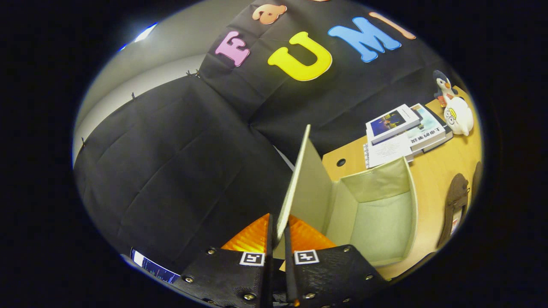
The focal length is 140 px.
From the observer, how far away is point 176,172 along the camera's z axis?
0.619 metres

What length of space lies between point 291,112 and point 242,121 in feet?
1.219

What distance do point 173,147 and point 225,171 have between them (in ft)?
1.197

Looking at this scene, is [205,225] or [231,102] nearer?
[205,225]

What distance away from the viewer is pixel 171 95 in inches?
27.40

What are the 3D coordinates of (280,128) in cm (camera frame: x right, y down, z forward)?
(1.8, -25.8, 100.1)

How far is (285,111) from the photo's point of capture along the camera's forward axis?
0.887m

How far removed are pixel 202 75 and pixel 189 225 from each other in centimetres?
130.4

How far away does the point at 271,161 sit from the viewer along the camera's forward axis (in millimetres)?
1034

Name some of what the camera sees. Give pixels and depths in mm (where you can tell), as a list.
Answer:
- books (403, 135)
- wooden table (432, 171)
- storage box (376, 214): 332 mm
- shoes (456, 201)

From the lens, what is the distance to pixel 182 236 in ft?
1.616

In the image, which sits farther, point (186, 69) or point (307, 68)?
point (186, 69)

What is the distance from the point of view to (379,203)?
34.7cm

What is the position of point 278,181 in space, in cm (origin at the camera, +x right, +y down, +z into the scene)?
(0.8, 18.4, 100.4)

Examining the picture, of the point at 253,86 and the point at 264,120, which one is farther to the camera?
the point at 264,120

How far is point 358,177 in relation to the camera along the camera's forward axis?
0.332m

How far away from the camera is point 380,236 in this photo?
10.38 inches

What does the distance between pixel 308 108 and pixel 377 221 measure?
776 mm
